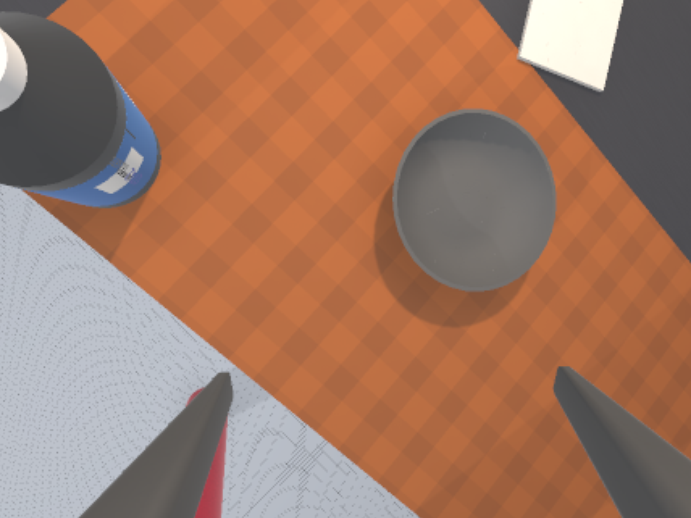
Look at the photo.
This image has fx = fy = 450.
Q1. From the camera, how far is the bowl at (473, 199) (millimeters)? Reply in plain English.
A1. The distance between the lens and the bowl at (473, 199) is 336 millimeters.

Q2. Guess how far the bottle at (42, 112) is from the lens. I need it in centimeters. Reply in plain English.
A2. From where the picture was taken, the bottle at (42, 112) is about 16.0 centimeters away.

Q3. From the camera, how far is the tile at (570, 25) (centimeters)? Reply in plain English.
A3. The estimated depth of the tile at (570, 25) from the camera is 35.1 centimeters.

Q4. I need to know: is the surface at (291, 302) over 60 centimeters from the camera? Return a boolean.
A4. false

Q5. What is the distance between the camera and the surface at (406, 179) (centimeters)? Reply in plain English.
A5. The camera is separated from the surface at (406, 179) by 31.2 centimeters.

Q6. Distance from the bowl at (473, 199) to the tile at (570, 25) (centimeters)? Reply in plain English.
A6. The distance from the tile at (570, 25) to the bowl at (473, 199) is 16.4 centimeters.

